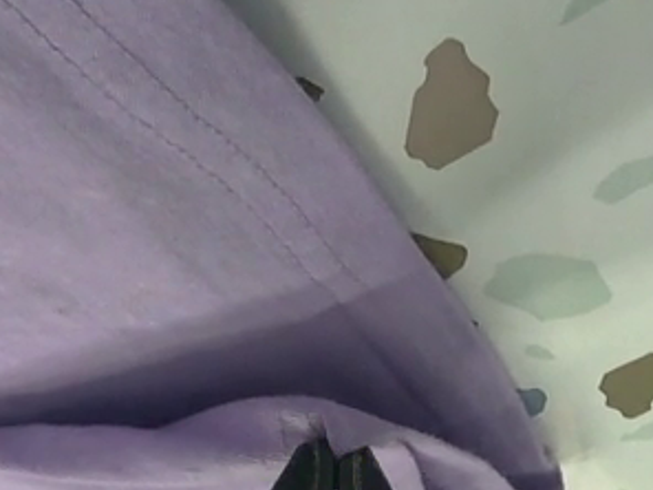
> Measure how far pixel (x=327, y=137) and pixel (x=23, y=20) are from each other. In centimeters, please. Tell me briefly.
Straight-line distance, pixel (x=327, y=137) to pixel (x=23, y=20): 4.2 cm.
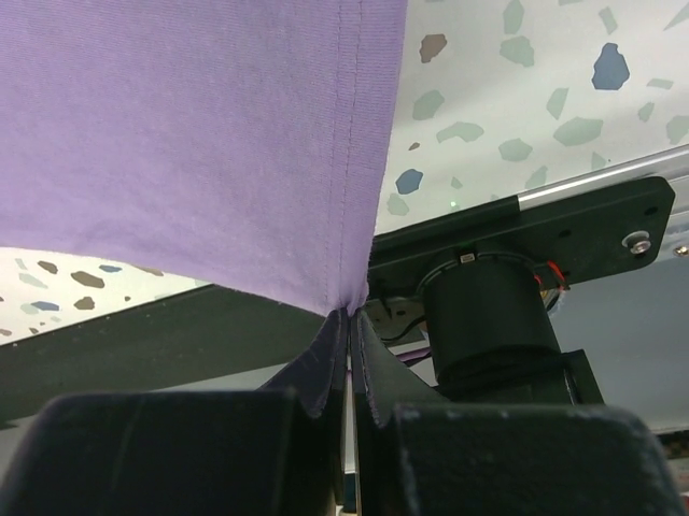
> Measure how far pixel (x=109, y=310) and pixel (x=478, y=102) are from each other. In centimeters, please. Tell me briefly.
Straight-line distance, pixel (x=109, y=310) to pixel (x=478, y=102): 25.9 cm.
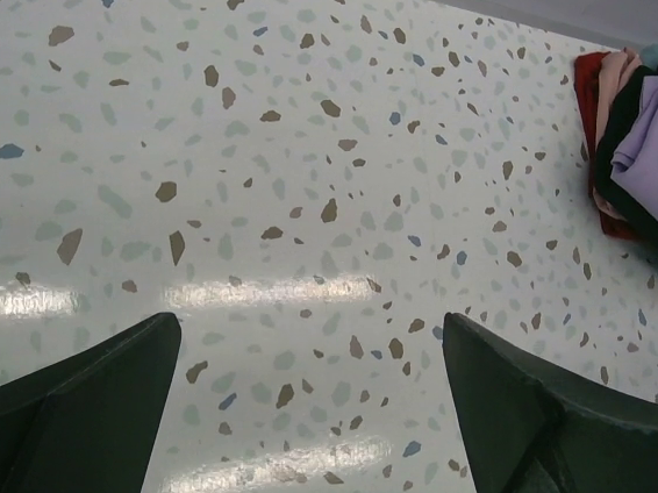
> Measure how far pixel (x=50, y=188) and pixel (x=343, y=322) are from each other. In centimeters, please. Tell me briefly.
Straight-line distance, pixel (x=50, y=188) to pixel (x=343, y=322): 25.0 cm.
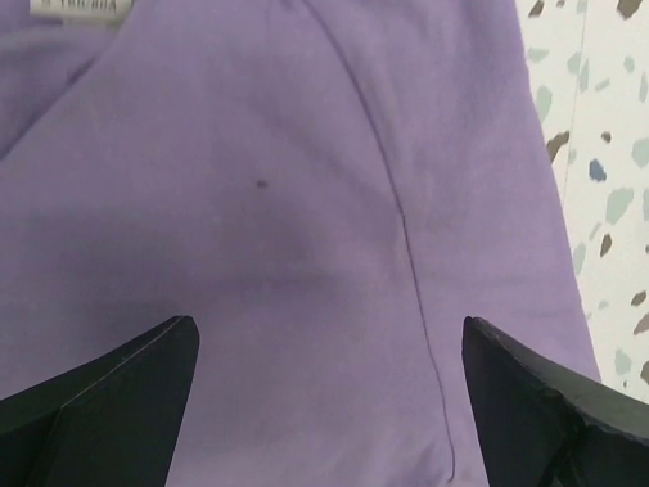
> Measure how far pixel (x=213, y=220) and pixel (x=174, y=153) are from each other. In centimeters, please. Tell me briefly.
Straight-line distance, pixel (x=213, y=220) to pixel (x=174, y=153): 2.6 cm.
